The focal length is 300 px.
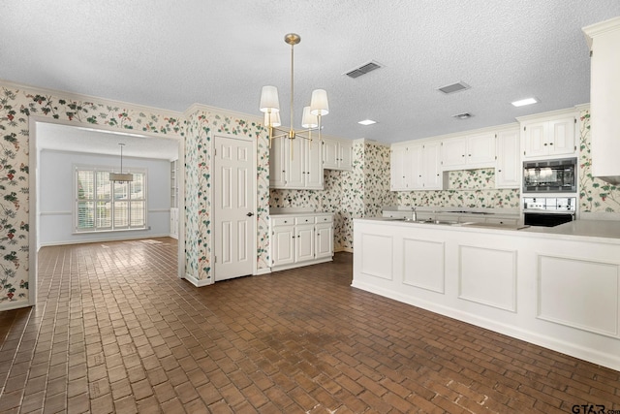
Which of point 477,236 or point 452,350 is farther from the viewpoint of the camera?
point 477,236

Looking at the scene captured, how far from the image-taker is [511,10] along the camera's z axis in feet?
6.65

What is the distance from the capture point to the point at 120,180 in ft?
24.8

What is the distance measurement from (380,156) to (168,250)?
5333mm

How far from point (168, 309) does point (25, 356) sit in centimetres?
116

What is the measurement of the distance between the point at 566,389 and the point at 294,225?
154 inches

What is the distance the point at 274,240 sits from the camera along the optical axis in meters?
4.94

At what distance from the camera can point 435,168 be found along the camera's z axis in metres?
6.14

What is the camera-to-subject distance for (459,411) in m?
1.71

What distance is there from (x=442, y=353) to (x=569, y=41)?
2.68 metres

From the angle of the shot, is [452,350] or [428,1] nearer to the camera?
[428,1]

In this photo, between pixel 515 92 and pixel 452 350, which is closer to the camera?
pixel 452 350

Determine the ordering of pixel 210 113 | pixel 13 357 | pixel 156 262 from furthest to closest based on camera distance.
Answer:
1. pixel 156 262
2. pixel 210 113
3. pixel 13 357

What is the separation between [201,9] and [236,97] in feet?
5.76

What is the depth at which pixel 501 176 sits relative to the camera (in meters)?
5.22

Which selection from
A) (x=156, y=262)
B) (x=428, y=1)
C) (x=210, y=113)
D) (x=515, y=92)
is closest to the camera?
(x=428, y=1)

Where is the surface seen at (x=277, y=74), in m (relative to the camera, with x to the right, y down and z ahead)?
(-0.33, -1.35, 3.02)

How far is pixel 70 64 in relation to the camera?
2818mm

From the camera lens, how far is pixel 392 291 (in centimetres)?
363

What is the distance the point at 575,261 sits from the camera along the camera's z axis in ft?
7.66

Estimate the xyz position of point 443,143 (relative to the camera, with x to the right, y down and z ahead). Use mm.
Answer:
(2686, -1270, 6004)

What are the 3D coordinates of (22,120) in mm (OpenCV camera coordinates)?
(-3231, -970, 3350)

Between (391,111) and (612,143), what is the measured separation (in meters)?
2.67
